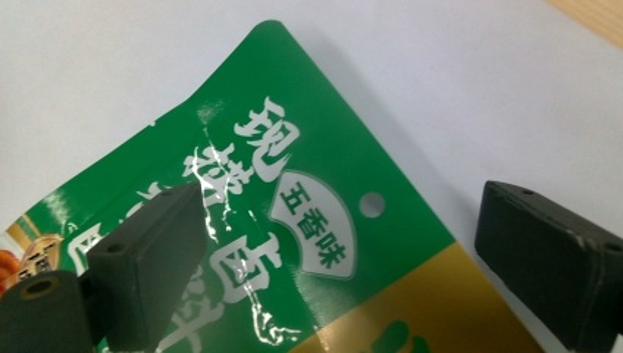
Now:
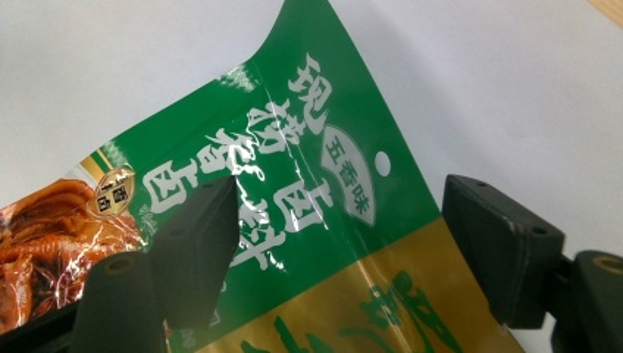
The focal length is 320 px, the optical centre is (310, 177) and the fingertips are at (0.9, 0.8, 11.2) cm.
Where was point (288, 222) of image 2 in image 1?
[227, 291]
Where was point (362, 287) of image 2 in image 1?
out of view
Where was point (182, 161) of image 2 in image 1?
[111, 223]
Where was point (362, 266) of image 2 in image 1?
[325, 336]
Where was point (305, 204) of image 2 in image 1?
[248, 266]
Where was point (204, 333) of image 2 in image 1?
out of view
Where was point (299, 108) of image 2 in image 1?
[246, 153]
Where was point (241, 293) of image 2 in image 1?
out of view
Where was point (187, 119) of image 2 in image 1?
[118, 174]
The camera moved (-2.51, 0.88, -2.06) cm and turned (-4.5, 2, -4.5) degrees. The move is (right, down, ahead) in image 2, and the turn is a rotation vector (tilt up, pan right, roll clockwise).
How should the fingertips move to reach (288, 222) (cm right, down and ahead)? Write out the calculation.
Same point in image 1: (227, 291)
Lens distortion: small
Corrected for the turn = (227, 291) rotated by (4.5, -2, 4.5) degrees = (209, 257)
Shift in x = 209 − 288 = -79 px
Pixels from centre = 209 − 310 = -101 px
Depth = (focal length × move right − pixels from centre × move ahead) ÷ shift = (320 × (-2.51) − (-101) × (-2.06)) ÷ (-79) = (-803.2 − 208.06) ÷ (-79) = -1011.26 ÷ (-79) = 12.8 cm
Right of the camera = (x − centre x) × depth ÷ focal length = (288 − 310) × 12.8 ÷ 320 = -0.9 cm
Down from the camera = (y − centre y) × depth ÷ focal length = (222 − 177) × 12.8 ÷ 320 = 1.8 cm
From the fingertips = (right, down, depth) − fingertips = (-0.9, 1.8, 12.8) − (0.9, 0.8, 11.2) = (-1.8, 1.0, 1.6) cm
Between the fingers? maybe
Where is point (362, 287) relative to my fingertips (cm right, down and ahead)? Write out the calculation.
Same point in image 1: out of view, so can't triangulate
Depth ≈ 11.9 cm
Right of the camera = (x − centre x) × depth ÷ focal length = (362 − 310) × 11.9 ÷ 320 = 1.9 cm
Down from the camera = (y − centre y) × depth ÷ focal length = (287 − 177) × 11.9 ÷ 320 = 4.1 cm
From the fingertips = (right, down, depth) − fingertips = (1.9, 4.1, 11.9) − (0.9, 0.8, 11.2) = (1.0, 3.3, 0.7) cm
Between the fingers? no
